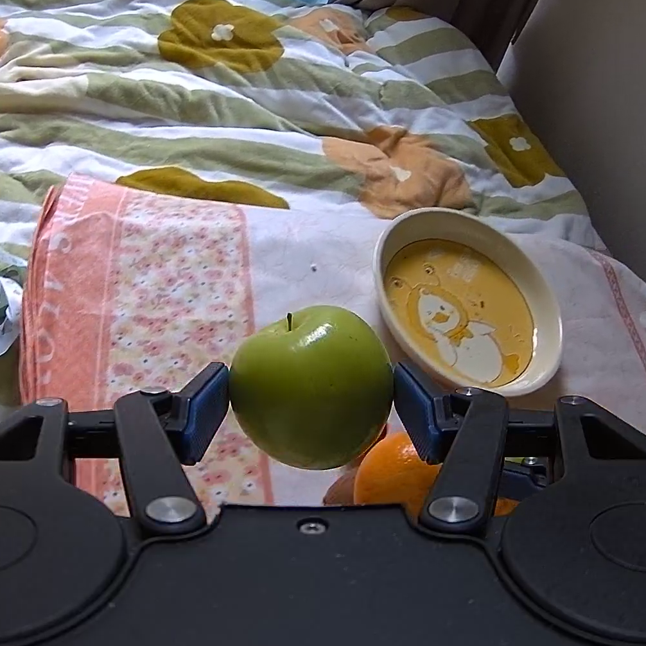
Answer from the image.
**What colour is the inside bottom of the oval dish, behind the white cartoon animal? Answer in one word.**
Yellow

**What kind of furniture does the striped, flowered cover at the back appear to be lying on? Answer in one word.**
Bed

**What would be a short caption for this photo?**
Gripper holding a green apple

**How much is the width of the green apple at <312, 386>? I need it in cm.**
5.0 cm

